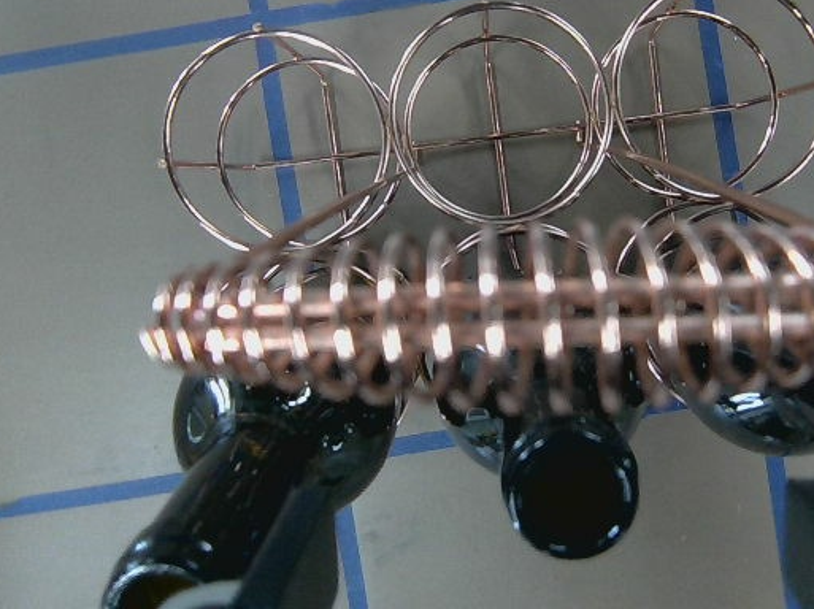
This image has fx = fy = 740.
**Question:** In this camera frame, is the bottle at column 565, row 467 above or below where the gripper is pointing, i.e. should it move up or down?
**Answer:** To line up on the bottle at column 565, row 467, the camera view shows the gripper should go up.

